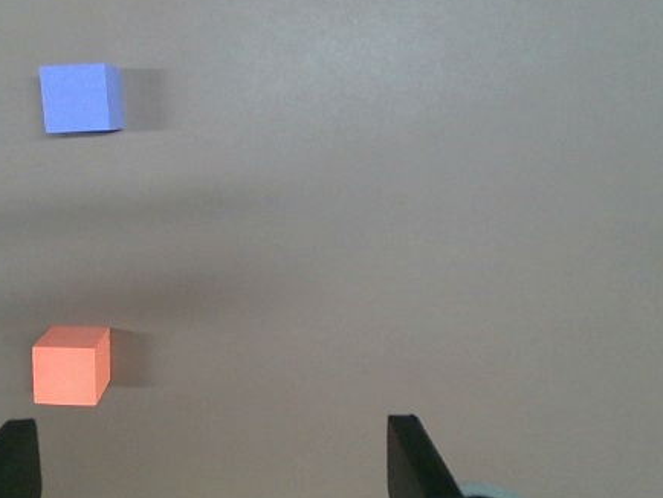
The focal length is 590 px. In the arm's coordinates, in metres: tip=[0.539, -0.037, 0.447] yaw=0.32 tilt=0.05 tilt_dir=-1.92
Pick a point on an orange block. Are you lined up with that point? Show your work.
Orange block: at (72, 367)
Where the gripper would land: (250, 204)
Offset right in the image: about -0.173 m
Offset up in the image: about -0.149 m
Image right, in the arm's axes = (cos(yaw), sin(yaw)) = (cos(0.32), sin(0.32)) = (0.949, 0.315)
Image up, in the arm's axes = (-sin(yaw), cos(yaw)) = (-0.315, 0.949)
Move = offset right * image right + offset up * image up = -0.173 * (0.949, 0.315) + (-0.149) * (-0.315, 0.949) = (-0.117, -0.196) m
Goal = tip + move = (0.539, -0.037) + (-0.117, -0.196) = (0.422, -0.233) m
Length of the move = sqrt((-0.117)^2 + (-0.196)^2) = 0.228 m
Lined up (within 0.02 m)? 0.228 >= 0.02, so no
